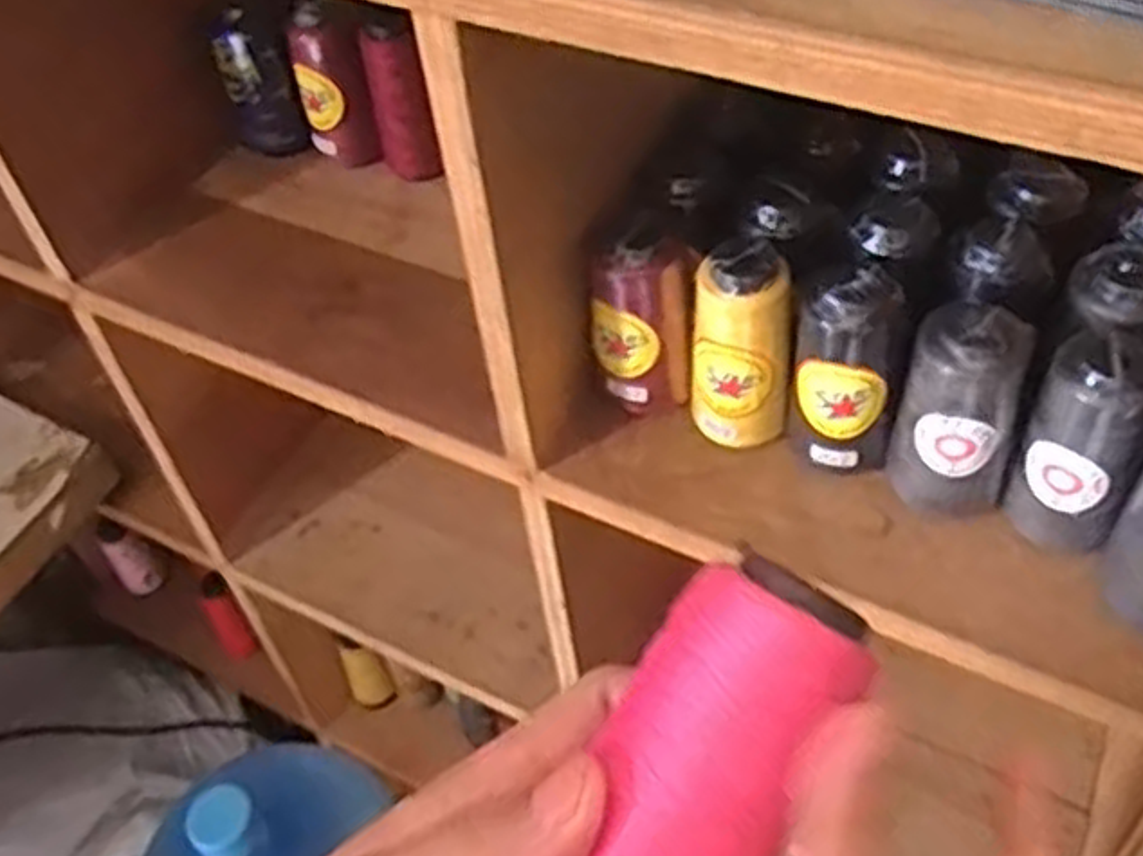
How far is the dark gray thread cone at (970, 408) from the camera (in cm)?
51.0
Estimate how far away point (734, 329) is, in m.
0.53
